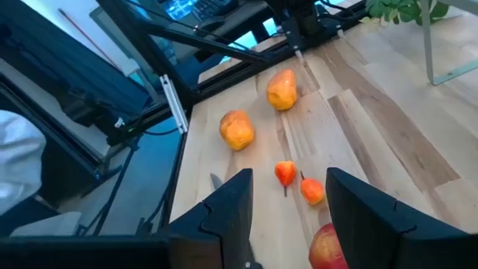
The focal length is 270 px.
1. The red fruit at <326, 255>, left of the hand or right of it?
Right.
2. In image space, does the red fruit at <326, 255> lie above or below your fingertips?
Below.
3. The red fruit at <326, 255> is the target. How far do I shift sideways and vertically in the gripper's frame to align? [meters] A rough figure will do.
0.04 m to the right, then 0.13 m down.
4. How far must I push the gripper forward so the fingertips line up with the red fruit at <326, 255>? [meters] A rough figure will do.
0.08 m.
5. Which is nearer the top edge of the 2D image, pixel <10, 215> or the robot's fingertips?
The robot's fingertips.
